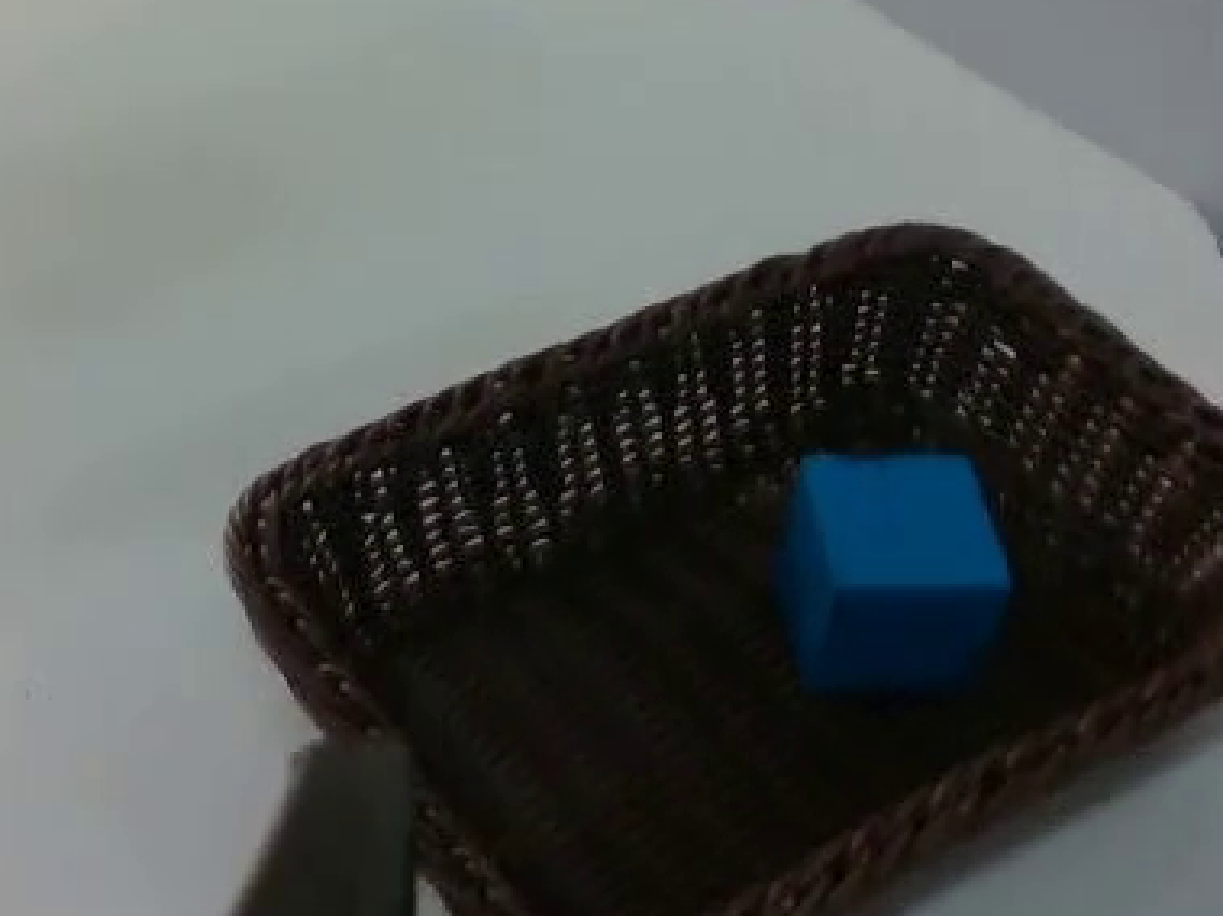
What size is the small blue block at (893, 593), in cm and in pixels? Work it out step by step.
Actual span ≈ 6.9 cm
Opposite edges: (893, 456), (893, 691)
Span in pixels = 691 - 456 = 235 px
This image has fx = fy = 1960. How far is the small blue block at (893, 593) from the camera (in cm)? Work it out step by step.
Depth = focal length × actual span / span in pixels = 1960 × 6.9 / 235 = 57.5 cm
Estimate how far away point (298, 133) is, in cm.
81.4
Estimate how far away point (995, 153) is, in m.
0.814
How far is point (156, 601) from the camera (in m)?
0.625
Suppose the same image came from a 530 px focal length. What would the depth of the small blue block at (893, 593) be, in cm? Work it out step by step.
Depth = focal length × actual span / span in pixels = 530 × 6.9 / 235 = 15.6 cm
